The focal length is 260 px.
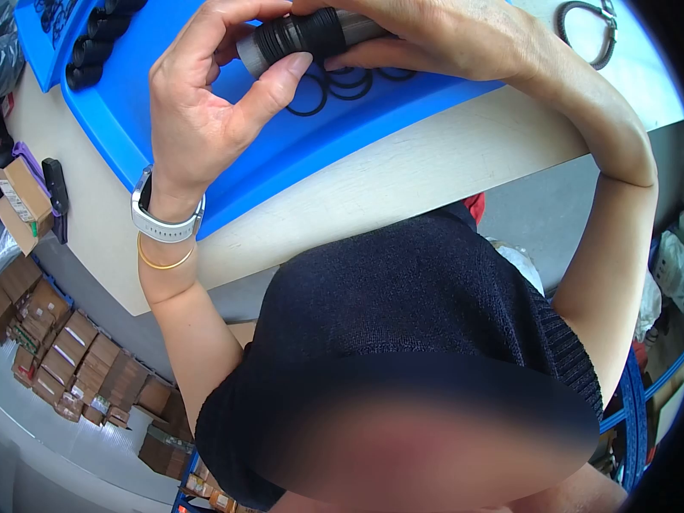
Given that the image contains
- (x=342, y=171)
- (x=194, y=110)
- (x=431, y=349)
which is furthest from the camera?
(x=342, y=171)

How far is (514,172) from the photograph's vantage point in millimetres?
197

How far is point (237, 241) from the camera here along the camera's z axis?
286 mm

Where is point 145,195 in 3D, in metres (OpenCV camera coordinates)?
(-0.153, -0.048, 0.160)

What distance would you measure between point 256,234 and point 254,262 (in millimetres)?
46

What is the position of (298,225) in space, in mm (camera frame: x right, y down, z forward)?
(-45, -32, 268)

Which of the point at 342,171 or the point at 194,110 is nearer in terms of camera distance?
the point at 194,110

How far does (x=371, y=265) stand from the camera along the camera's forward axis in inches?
8.60

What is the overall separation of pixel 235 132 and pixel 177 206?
0.08 metres

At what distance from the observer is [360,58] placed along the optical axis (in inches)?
4.61

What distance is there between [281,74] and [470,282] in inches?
6.89

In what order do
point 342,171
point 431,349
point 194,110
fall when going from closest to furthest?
point 194,110 → point 431,349 → point 342,171

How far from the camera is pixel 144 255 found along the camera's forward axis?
20.4 cm

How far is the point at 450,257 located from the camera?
190 millimetres

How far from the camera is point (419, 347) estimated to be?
15.9 centimetres

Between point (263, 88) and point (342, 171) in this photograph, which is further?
point (342, 171)

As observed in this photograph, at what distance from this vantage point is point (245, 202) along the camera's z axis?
210mm

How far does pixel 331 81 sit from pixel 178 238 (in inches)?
6.86

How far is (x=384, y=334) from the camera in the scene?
0.559ft

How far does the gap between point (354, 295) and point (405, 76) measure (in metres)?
0.17

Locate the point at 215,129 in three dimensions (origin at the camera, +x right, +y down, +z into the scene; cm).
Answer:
(-6.3, -6.5, 11.2)

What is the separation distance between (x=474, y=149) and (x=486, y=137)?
0.053 feet
